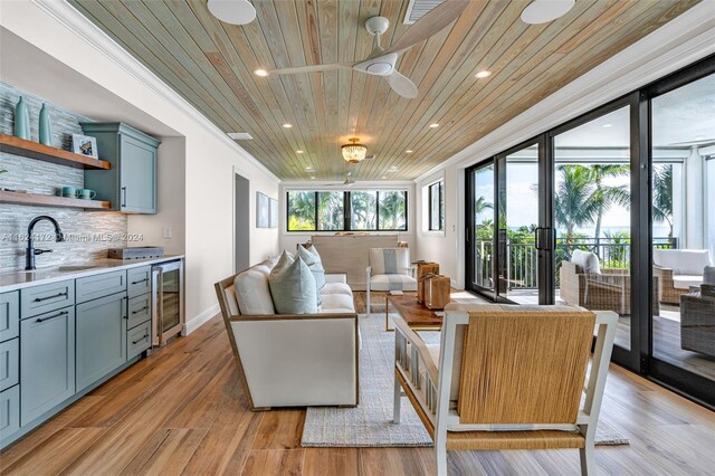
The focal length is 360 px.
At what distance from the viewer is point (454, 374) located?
133 cm

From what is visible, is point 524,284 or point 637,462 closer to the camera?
point 637,462

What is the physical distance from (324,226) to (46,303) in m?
7.68

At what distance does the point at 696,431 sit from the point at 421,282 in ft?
6.59

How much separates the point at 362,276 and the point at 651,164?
181 inches

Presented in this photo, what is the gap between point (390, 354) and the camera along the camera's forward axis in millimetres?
3229

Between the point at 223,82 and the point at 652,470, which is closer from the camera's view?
the point at 652,470

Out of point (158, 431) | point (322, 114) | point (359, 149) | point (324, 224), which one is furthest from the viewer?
point (324, 224)

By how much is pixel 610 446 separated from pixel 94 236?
4206mm

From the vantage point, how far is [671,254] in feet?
8.40

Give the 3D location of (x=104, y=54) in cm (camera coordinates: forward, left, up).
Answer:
(251, 177, 128)

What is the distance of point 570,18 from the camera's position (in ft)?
7.16

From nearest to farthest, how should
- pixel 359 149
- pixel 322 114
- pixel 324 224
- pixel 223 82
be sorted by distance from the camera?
pixel 223 82 < pixel 322 114 < pixel 359 149 < pixel 324 224

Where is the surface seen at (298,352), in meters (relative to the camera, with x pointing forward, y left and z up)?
(2.21, 0.36, -0.71)

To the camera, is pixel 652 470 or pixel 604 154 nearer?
pixel 652 470

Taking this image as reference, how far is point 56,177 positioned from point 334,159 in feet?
13.9

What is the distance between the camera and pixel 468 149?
5.66 metres

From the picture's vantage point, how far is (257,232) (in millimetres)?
7109

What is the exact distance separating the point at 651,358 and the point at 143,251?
4323mm

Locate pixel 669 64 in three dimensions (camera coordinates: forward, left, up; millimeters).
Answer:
(2365, -2060, 1146)

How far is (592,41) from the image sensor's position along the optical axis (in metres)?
2.48

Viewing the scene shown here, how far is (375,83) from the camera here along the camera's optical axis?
3.12 m

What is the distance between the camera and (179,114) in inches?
144
